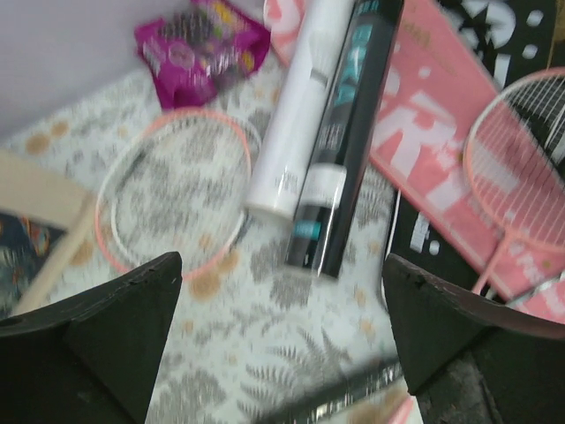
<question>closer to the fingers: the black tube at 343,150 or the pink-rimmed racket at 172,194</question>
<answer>black tube</answer>
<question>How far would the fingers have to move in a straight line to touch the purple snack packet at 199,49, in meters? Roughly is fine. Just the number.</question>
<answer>0.42</answer>
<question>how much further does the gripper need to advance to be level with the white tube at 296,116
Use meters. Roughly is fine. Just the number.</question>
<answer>0.28</answer>
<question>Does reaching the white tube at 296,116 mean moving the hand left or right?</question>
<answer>right</answer>
